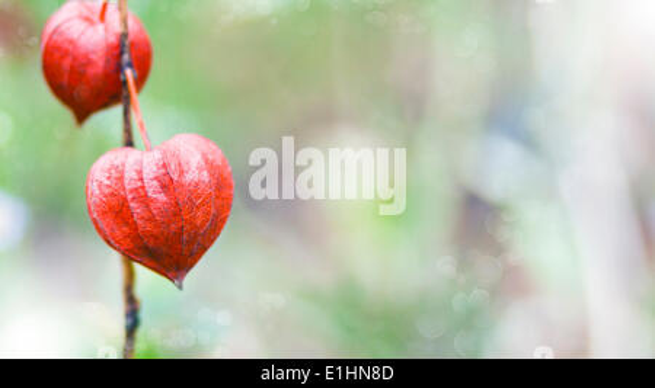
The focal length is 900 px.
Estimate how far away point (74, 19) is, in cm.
31.1
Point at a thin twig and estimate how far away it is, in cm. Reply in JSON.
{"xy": [137, 108], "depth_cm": 28.1}
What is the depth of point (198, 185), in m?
0.276
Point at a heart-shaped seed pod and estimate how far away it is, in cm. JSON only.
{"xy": [162, 202], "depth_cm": 27.4}
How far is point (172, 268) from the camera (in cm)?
27.9
